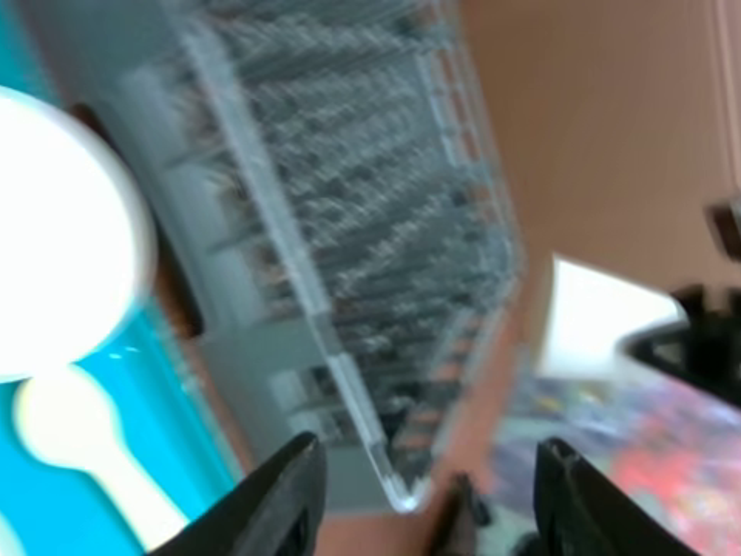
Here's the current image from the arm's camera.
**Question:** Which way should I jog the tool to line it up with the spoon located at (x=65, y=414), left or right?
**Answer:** left

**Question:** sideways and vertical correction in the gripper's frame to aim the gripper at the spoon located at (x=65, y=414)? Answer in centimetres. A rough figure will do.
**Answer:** left: 18 centimetres, then down: 9 centimetres

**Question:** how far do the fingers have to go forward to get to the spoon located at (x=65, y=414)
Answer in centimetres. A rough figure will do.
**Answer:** 12 centimetres

